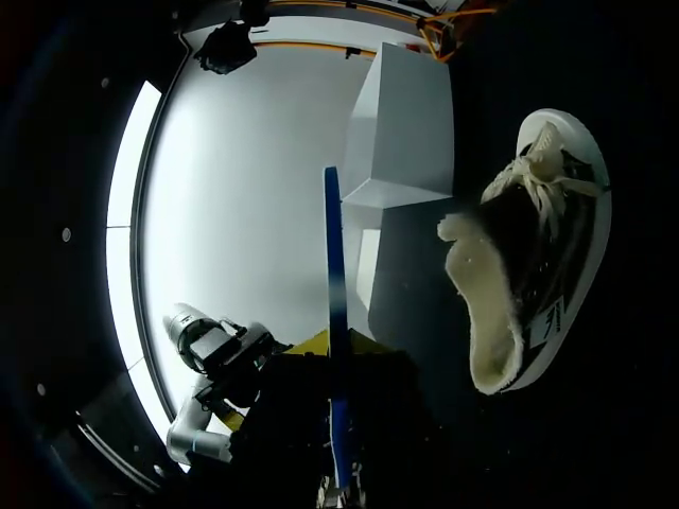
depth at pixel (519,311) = 9.1 centimeters
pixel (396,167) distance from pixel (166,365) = 267.7 centimeters
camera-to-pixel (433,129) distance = 30.5 centimeters
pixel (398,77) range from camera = 28.5 centimeters
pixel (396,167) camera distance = 30.6 centimeters
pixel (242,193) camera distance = 149.5 centimeters
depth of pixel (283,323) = 167.0 centimeters
